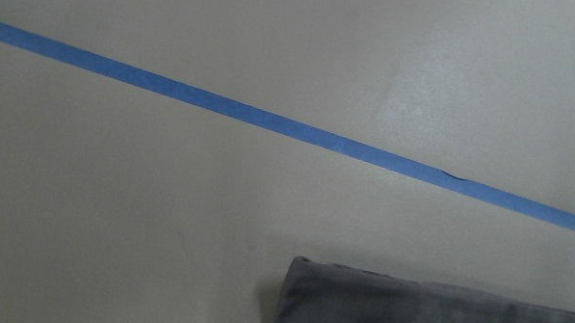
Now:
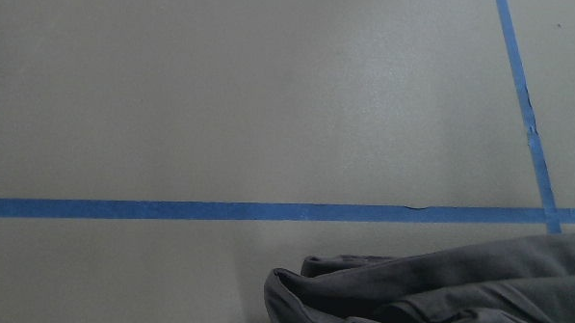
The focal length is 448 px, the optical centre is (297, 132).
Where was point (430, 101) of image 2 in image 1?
[492, 80]
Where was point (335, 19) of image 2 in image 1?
out of view
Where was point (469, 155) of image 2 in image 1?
[521, 143]
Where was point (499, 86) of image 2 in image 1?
[566, 88]
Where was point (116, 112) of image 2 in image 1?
out of view
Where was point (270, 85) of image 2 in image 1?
[335, 16]
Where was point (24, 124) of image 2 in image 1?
out of view
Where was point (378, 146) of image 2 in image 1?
[429, 105]
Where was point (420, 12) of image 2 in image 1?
out of view
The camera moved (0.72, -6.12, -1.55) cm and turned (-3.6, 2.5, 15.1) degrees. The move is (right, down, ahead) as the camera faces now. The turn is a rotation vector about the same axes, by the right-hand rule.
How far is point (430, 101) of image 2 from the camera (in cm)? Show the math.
In image 1: (492, 80)
Lens distortion: small
With the camera's turn undone = (492, 80) rotated by (3.6, -2.5, -15.1) degrees = (448, 6)
Shift in y = 6 - 101 = -95 px
Pixels from centre = 6 - 132 = -126 px
Depth = (focal length * move down - pixels from centre * move ahead) / shift = (448 * (-6.12) - (-126) * (-1.55)) / (-95) = (-2741.76 - 195.3) / (-95) = -2937.06 / (-95) = 30.9 cm
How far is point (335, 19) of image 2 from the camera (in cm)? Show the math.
In image 1: out of view, so can't triangulate
Depth: about 31.9 cm
